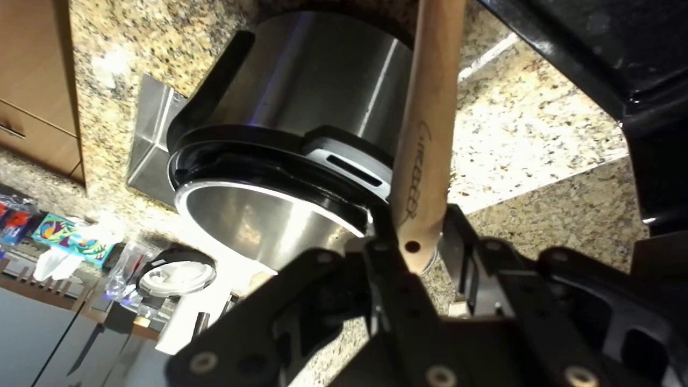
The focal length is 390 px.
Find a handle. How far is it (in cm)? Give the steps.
Location: (423, 151)
Edge pixels: (401, 132), (452, 137)
Size in pixels = sqrt((452 - 401)^2 + (137 - 132)^2) = 51 px
Real size: about 1.9 cm
Distance = focal length * real size / size in pixels = 390 * 1.9 / 51 = 14.5 cm
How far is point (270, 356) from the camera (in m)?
0.084
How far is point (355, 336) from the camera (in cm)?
72.8
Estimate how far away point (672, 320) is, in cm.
9.3
